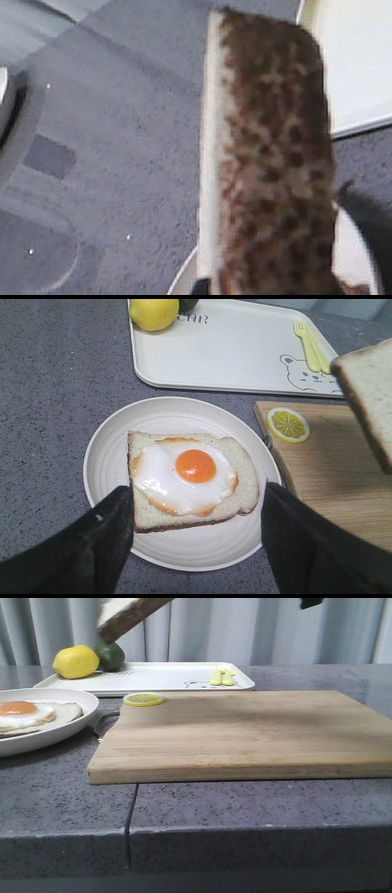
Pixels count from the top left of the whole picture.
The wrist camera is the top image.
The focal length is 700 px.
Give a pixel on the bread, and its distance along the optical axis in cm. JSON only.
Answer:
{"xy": [265, 164], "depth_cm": 10.2}

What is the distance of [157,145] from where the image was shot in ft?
2.052

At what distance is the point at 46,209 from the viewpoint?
0.789 m

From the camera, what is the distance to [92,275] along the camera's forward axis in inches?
24.21

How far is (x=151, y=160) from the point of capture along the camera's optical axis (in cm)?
62.3

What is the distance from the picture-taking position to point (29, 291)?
721 millimetres

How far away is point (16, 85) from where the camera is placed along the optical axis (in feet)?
3.790

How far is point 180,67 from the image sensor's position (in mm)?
662

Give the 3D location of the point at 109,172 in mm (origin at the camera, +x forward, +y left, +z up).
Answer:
(688, 83, -25)

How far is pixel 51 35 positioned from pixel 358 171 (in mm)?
807

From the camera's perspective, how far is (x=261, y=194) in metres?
0.100

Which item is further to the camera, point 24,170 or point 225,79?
point 24,170

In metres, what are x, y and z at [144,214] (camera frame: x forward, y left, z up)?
(0.586, 0.042, -0.055)

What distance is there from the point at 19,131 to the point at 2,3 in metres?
0.199

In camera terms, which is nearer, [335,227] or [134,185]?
[335,227]

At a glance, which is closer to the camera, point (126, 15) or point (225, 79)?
point (225, 79)

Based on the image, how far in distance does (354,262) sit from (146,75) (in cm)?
43.4
